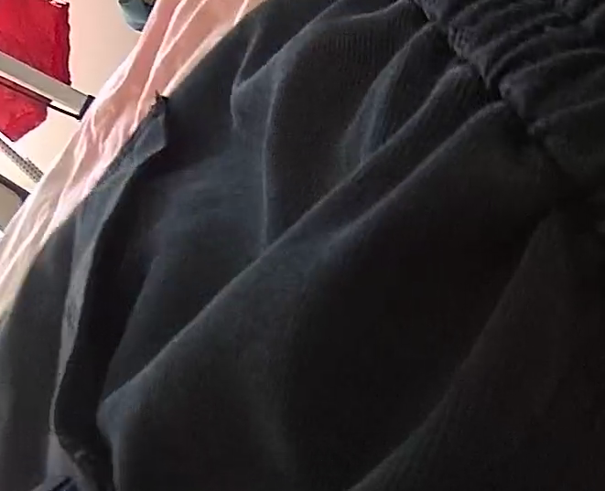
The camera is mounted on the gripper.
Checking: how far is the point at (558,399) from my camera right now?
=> The camera is separated from the point at (558,399) by 7.2 centimeters.
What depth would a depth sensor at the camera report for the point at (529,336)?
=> In camera coordinates, the point at (529,336) has a depth of 7.2 centimeters.
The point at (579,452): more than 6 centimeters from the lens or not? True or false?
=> True.
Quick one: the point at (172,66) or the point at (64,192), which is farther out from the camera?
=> Between the point at (64,192) and the point at (172,66), the object deeper in the scene is the point at (64,192).
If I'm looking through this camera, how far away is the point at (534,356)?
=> The camera sees the point at (534,356) at a depth of 7.2 centimeters.
